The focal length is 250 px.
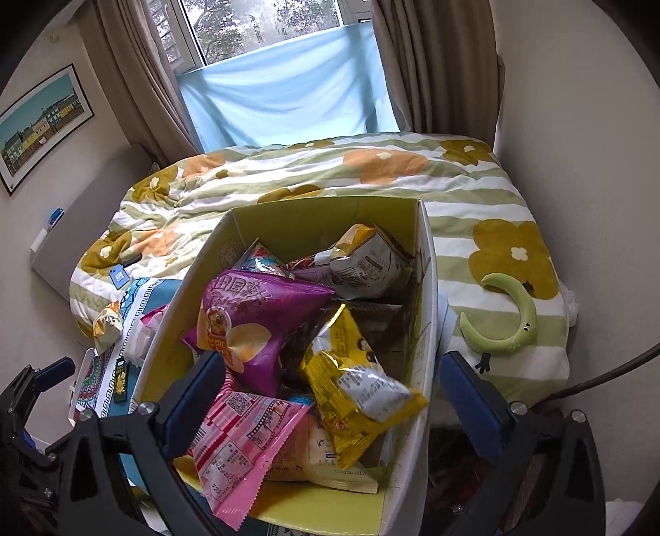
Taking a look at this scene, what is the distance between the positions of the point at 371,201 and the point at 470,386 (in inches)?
9.05

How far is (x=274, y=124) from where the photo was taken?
1.214 meters

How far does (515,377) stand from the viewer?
1.132 feet

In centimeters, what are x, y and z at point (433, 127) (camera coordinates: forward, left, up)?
(97.4, -49.7, 72.6)

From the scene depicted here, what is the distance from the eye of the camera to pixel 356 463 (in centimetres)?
15.0

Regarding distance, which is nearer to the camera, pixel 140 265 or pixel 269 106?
pixel 140 265

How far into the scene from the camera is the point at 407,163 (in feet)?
2.446

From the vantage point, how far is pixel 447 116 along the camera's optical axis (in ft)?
2.953

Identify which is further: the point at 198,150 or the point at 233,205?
the point at 198,150

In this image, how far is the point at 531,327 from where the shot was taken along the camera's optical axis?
1.167 ft

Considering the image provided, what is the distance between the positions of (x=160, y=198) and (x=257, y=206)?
106.2cm

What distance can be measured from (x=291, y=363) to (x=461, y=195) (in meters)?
0.672

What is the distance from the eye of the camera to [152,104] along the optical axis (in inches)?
34.30

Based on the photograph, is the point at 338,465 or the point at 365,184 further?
the point at 365,184

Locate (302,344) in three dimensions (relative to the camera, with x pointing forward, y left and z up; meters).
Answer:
(0.206, 0.022, -0.054)

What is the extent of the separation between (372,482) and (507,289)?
18.01 inches

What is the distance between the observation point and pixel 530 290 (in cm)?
41.1
